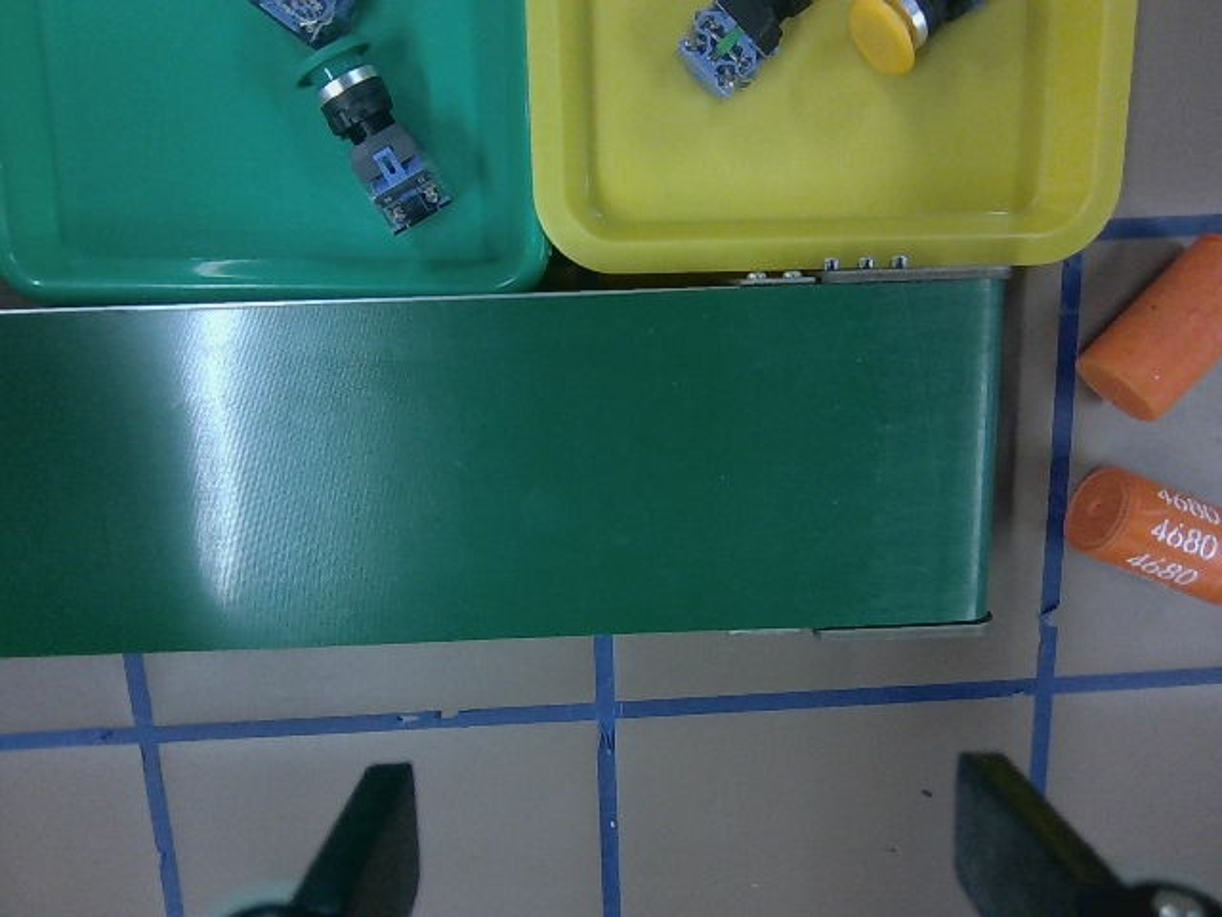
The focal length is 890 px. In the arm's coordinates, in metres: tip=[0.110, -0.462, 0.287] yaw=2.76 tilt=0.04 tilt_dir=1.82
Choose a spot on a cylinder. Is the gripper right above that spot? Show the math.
Cylinder: at (1135, 524)
Going straight down, the gripper lands at: (631, 518)
Offset right in the image ≈ 0.245 m
Offset up in the image ≈ -0.017 m
Image right, in the arm's axes = (cos(yaw), sin(yaw)) = (cos(2.76), sin(2.76)) = (-0.928, 0.372)
Image up, in the arm's axes = (-sin(yaw), cos(yaw)) = (-0.372, -0.928)
Move = offset right * image right + offset up * image up = 0.245 * (-0.928, 0.372) + (-0.017) * (-0.372, -0.928) = (-0.221, 0.107) m
New position = tip + move = (0.110, -0.462) + (-0.221, 0.107) = (-0.111, -0.355) m
Distance to move = sqrt((-0.221)^2 + 0.107^2) = 0.246 m
Lined up (within 0.02 m)? 0.246 >= 0.02, so no
